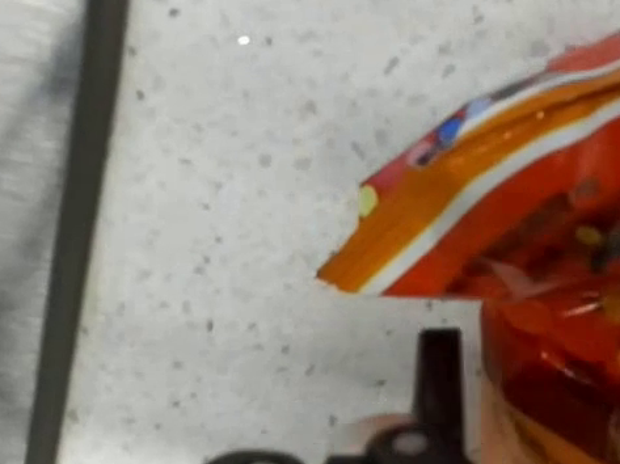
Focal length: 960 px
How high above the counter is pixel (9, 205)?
0.0 cm
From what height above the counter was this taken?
17.8 cm
